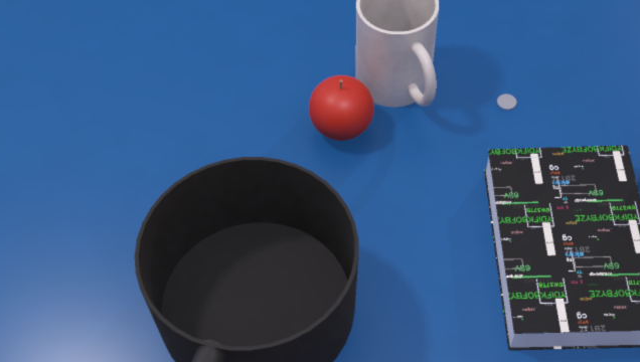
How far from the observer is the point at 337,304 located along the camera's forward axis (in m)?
0.688

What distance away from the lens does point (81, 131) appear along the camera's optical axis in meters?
0.906

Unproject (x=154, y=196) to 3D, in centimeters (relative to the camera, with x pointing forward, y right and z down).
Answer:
(86.1, -15.0, 1.4)

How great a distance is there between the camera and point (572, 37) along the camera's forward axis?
37.71 inches

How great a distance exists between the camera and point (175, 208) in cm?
76.9

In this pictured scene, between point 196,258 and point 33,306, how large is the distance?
5.62 inches

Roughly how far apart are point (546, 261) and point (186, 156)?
1.115ft

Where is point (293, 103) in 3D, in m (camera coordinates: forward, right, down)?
(0.919, -0.026, -0.075)

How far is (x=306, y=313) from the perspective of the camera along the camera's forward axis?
0.786m

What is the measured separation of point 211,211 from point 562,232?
293mm

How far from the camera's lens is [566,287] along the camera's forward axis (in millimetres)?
762

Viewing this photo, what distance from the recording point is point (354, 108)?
85.1 cm

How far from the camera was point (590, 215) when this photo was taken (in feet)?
2.625

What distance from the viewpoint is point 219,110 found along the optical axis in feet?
3.007

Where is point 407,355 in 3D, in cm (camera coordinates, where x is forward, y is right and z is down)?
(76.6, 7.0, 14.1)
